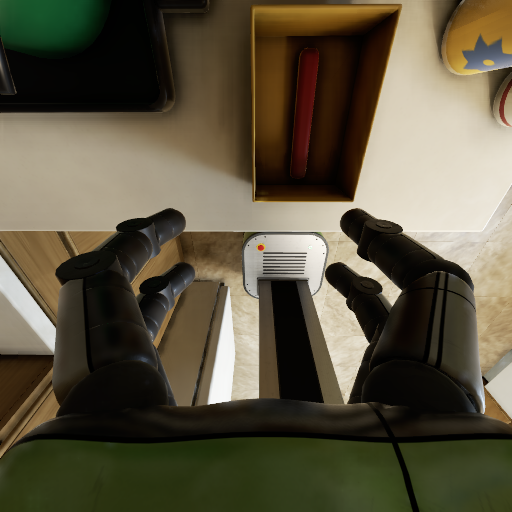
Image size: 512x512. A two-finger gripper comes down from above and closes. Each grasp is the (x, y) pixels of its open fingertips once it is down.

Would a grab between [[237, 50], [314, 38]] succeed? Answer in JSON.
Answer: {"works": false, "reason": "off_balance"}

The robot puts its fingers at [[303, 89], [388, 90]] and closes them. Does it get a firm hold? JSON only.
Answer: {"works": true}

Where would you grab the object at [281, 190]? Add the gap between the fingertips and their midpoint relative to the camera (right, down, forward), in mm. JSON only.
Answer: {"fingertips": [[242, 122], [308, 122]], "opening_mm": 72, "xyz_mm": [22, -147, 239]}

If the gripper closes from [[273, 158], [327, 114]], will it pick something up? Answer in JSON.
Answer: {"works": false, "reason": "blocked"}

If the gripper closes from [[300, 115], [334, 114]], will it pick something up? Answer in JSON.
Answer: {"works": false, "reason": "finger_hits_object"}

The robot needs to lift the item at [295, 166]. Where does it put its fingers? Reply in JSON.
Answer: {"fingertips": [[284, 122], [317, 122]]}

